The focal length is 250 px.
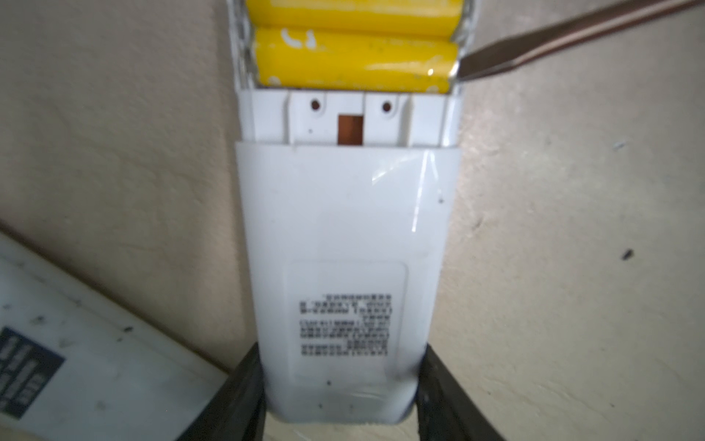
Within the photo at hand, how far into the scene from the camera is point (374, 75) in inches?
2.09

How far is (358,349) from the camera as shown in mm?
70

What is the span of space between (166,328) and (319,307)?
6.3cm

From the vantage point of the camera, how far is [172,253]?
7.8cm

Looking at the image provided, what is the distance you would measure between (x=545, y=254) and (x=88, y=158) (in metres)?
0.139

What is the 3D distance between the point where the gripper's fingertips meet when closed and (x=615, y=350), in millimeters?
110

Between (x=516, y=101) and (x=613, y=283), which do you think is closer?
(x=516, y=101)

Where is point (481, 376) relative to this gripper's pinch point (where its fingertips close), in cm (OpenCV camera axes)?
(5.9, 1.2, 0.7)

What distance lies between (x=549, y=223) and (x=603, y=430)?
0.373 ft

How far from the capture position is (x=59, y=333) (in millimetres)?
69

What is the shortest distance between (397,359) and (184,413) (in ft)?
0.238

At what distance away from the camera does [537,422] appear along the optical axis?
0.367 feet

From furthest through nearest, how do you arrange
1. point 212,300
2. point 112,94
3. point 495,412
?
point 495,412
point 212,300
point 112,94

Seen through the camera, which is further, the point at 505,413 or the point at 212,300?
the point at 505,413

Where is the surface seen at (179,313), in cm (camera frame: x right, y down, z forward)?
(-5.6, 3.3, 8.6)

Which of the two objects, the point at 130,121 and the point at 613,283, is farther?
the point at 613,283

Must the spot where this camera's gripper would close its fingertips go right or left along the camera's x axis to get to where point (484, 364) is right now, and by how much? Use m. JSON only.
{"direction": "right", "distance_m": 0.059}

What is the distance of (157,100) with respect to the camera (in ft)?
0.204

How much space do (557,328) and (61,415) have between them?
16.8 cm

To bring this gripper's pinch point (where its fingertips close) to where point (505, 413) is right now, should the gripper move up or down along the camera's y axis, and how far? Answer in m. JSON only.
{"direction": "down", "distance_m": 0.032}

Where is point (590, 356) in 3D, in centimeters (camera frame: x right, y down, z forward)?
(10.0, 5.3, 9.8)

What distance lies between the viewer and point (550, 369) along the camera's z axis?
10.0 centimetres

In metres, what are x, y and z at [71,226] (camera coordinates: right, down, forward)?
(-0.080, 0.004, 0.074)

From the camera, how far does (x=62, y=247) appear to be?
76mm

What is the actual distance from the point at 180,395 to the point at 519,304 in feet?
0.393

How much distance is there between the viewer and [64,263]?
0.257ft

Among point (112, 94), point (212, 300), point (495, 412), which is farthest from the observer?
point (495, 412)
